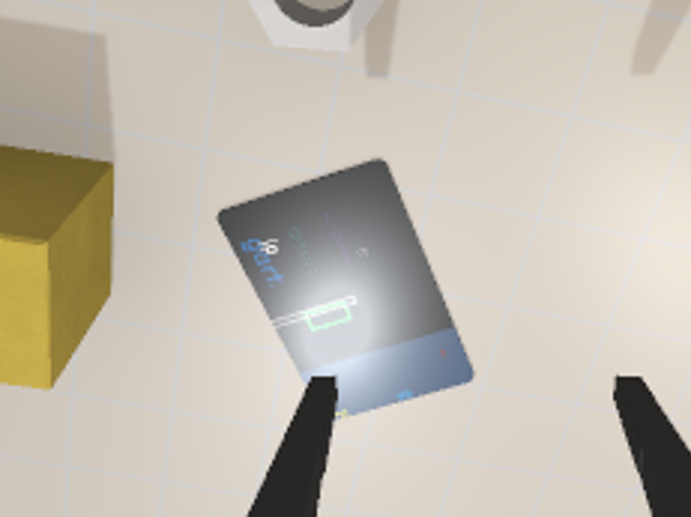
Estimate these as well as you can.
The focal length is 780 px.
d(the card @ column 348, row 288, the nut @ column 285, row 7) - 92mm.
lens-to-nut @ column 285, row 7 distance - 191mm.
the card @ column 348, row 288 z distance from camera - 248mm.
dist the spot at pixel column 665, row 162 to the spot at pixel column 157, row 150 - 146mm.
